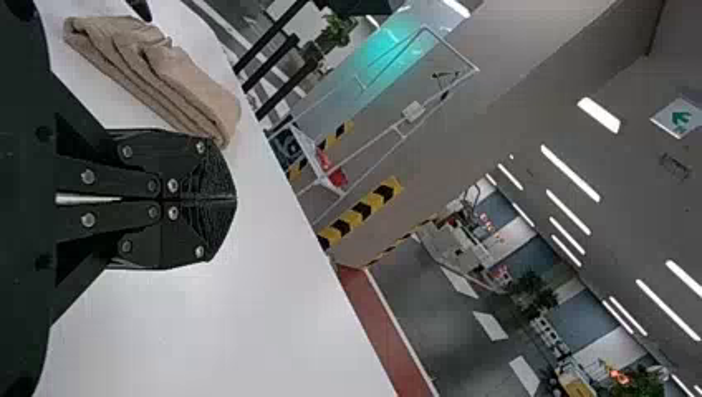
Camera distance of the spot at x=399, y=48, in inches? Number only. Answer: 105.8
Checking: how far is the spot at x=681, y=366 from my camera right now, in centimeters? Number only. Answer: 913.4
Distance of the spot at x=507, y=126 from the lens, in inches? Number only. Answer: 95.7
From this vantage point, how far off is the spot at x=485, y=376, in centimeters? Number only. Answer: 423.4
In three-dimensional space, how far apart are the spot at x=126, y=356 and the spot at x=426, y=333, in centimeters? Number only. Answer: 356.4
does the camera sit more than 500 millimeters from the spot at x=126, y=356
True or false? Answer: False.
